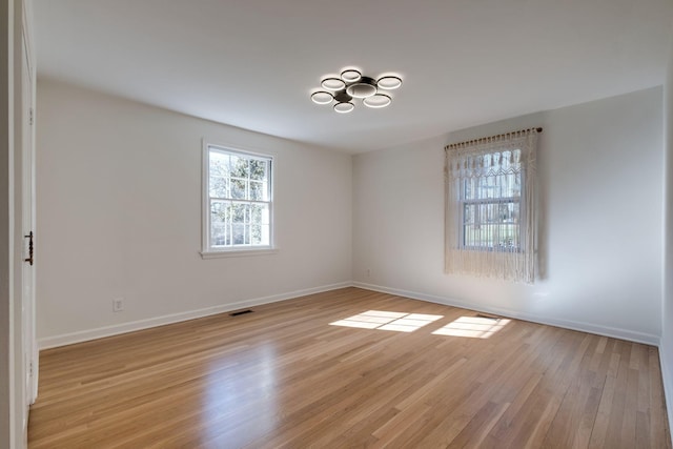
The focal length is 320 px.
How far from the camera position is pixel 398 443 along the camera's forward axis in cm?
171

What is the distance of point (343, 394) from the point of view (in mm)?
2201

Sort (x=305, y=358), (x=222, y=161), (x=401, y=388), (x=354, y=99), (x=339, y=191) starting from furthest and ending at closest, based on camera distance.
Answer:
(x=339, y=191), (x=222, y=161), (x=354, y=99), (x=305, y=358), (x=401, y=388)

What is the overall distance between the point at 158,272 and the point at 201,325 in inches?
30.9

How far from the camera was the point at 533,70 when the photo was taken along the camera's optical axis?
2.79 meters

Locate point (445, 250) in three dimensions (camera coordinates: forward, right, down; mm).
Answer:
(4645, 1570, 379)

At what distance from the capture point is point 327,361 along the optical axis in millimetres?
2744

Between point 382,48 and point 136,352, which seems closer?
point 382,48

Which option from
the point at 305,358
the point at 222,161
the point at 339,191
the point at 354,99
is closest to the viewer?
the point at 305,358

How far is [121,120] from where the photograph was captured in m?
3.44

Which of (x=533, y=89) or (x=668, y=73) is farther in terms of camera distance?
(x=533, y=89)

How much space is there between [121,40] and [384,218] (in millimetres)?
4182

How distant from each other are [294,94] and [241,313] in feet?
9.10

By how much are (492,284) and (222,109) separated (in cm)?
402

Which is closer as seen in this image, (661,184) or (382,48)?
(382,48)

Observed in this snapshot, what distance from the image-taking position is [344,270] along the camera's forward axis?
19.6 feet

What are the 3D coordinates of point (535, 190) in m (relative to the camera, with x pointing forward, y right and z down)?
(3.81, 2.36, -0.40)

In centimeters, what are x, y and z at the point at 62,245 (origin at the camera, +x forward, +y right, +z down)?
(310, -264, 20)

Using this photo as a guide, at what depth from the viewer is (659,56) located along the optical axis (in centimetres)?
256

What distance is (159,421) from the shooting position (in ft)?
6.26

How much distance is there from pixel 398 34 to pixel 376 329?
111 inches

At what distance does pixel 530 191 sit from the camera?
3811mm

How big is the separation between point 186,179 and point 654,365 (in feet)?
16.3
